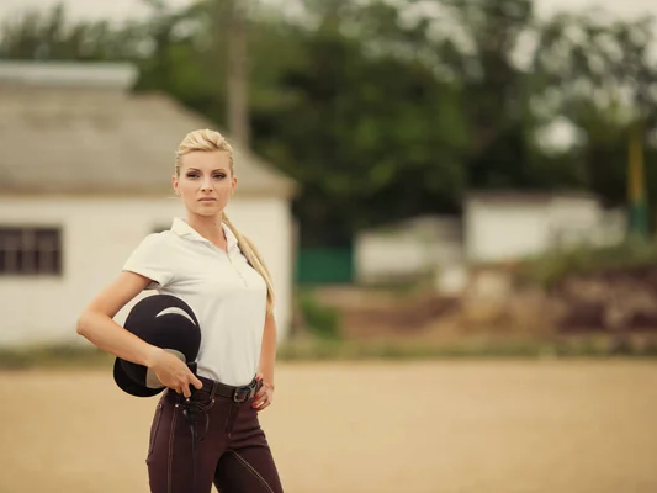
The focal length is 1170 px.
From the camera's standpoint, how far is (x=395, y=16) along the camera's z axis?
5039 cm

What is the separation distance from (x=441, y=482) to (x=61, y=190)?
46.6 feet

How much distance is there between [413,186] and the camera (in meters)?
44.7

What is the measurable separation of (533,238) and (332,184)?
7.64m

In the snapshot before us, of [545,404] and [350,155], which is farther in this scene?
[350,155]

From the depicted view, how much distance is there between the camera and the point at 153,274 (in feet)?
12.1

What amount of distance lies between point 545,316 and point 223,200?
21939 millimetres

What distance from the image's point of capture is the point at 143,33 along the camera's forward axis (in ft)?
158

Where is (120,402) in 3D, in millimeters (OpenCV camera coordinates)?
(-2502, 1873, 14059)

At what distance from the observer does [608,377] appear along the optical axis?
55.4ft

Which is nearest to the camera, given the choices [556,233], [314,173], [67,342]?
[67,342]

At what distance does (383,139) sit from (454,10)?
11.8 metres

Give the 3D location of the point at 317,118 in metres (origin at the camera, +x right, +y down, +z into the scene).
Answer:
(-0.42, -4.84, 44.44)

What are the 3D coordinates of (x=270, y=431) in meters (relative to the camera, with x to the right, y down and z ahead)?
(-0.56, 1.78, 11.26)

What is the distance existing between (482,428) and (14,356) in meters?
9.96

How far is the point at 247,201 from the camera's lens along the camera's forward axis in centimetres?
2201

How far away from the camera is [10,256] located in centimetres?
2099

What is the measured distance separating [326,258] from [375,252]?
6.08ft

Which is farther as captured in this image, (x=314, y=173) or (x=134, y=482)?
(x=314, y=173)

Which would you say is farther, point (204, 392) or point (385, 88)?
point (385, 88)

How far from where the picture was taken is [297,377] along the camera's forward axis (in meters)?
17.1

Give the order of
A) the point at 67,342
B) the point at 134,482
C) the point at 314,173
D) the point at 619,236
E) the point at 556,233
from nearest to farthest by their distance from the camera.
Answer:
1. the point at 134,482
2. the point at 67,342
3. the point at 619,236
4. the point at 556,233
5. the point at 314,173

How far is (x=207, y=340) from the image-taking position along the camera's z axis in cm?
377
